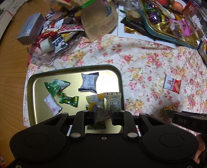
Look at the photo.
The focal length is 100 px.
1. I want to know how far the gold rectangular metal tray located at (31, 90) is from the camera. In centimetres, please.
26.3 cm
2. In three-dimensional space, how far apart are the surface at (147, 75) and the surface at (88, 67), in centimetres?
17.6 cm
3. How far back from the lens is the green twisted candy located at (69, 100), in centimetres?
25.9 cm
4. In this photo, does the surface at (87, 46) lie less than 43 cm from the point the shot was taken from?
Yes
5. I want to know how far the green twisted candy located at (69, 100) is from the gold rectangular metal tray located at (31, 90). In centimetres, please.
15.6 cm
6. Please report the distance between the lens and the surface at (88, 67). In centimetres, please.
26.5 cm
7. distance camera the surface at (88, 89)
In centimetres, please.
25.1 cm
